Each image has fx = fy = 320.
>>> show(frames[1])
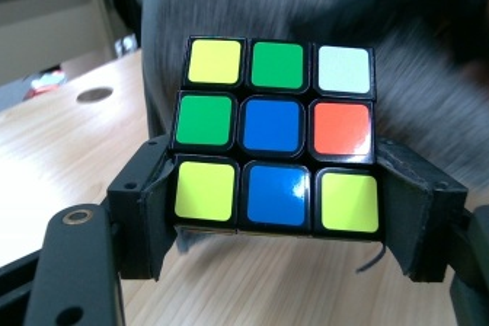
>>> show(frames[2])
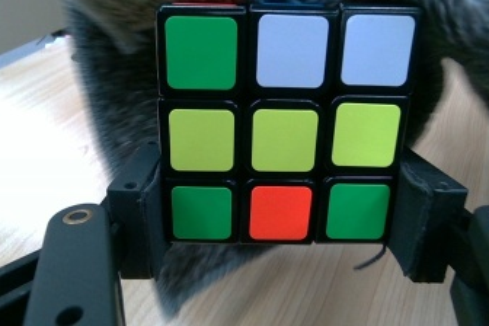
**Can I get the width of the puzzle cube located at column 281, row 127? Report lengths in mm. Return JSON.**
{"value_mm": 61}

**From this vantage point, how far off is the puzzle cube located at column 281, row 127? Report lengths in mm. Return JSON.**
{"value_mm": 79}

